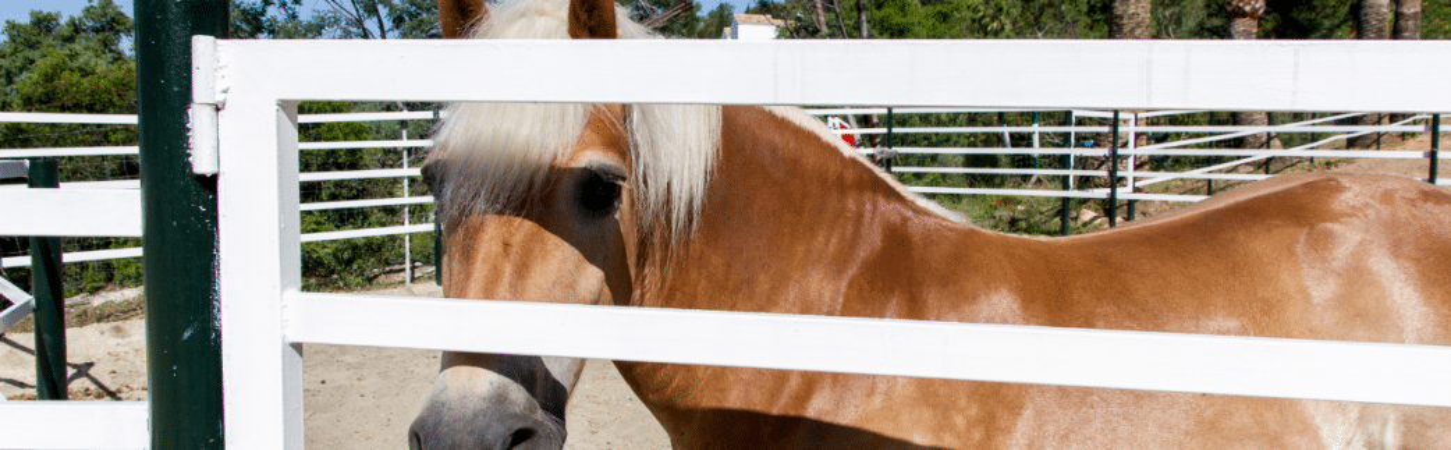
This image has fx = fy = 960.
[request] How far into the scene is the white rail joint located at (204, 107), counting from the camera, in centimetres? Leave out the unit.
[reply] 111.2
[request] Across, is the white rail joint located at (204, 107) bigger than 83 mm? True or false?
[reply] False.
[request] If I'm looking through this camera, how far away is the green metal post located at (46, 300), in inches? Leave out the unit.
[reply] 103.8
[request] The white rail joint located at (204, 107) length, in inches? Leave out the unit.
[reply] 6.3
